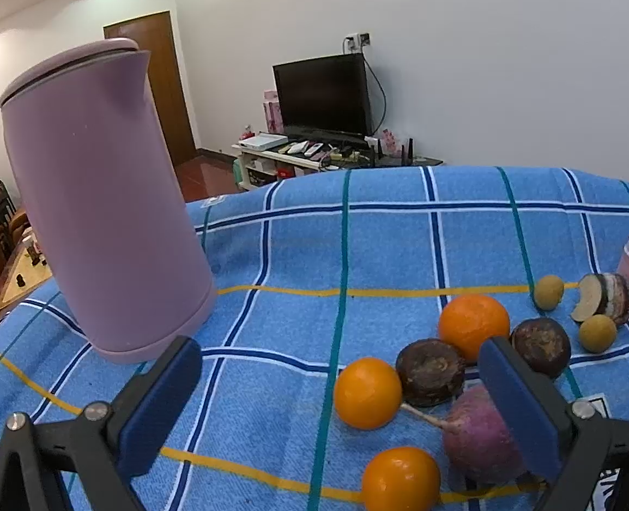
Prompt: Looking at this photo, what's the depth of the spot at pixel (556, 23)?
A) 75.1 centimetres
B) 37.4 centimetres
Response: A

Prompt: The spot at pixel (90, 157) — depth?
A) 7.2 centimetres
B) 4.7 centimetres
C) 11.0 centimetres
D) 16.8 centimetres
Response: D

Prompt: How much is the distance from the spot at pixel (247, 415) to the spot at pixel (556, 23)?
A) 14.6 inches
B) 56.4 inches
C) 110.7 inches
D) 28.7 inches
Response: B

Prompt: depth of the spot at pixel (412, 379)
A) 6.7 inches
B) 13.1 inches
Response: A

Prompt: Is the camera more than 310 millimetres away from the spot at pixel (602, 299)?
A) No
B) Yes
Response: A

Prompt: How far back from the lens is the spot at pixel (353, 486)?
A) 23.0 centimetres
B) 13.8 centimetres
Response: B

